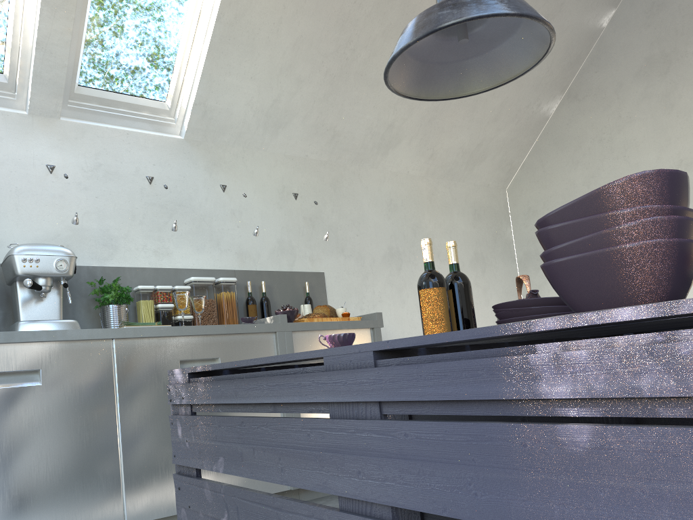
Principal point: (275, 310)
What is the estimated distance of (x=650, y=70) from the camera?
472cm

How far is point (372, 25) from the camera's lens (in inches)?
158

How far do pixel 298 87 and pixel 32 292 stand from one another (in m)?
2.28

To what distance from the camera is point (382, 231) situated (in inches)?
190

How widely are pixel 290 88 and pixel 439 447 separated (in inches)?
145

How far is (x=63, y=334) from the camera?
2.78 meters

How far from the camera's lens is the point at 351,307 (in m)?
4.53

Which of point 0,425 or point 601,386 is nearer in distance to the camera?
point 601,386

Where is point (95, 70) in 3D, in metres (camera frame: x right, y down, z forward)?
(-1.06, -1.45, 3.58)

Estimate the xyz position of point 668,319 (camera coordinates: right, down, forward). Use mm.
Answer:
(467, 11, 698)

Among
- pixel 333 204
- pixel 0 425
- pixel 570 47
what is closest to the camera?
pixel 0 425

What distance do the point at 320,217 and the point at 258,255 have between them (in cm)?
67

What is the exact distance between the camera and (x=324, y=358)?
1028mm

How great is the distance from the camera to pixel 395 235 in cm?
490

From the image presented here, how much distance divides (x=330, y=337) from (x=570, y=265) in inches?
28.1

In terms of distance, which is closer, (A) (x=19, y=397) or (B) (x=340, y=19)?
(A) (x=19, y=397)

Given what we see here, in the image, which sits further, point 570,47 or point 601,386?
point 570,47

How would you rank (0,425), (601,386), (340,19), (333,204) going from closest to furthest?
1. (601,386)
2. (0,425)
3. (340,19)
4. (333,204)

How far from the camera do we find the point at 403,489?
0.87 m

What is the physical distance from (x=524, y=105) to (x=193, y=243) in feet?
10.9

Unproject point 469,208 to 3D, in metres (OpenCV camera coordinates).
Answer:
(1.82, -0.94, 5.48)

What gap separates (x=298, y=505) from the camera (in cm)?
108

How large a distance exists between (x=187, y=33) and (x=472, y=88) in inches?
96.3
